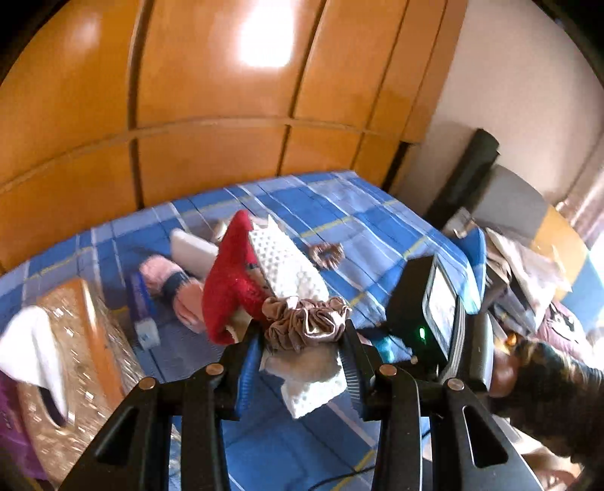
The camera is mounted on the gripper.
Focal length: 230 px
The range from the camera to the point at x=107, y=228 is 12.7 in.
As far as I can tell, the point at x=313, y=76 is 18.1 in from the camera.
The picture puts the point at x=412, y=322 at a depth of 5.5 in.
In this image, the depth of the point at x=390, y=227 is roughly 22.3 in.
